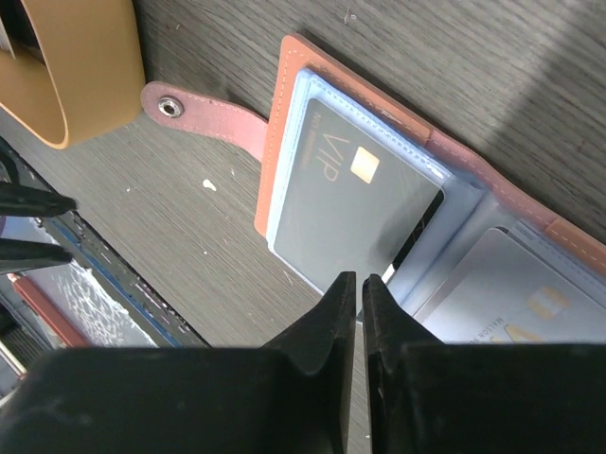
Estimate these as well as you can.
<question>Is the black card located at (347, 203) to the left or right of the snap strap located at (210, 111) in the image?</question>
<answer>right</answer>
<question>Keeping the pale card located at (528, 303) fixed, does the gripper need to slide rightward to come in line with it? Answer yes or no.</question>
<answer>yes</answer>
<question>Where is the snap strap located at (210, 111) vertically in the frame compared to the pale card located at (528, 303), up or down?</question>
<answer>up</answer>
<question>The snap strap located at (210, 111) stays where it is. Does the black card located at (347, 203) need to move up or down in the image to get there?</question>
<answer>up</answer>
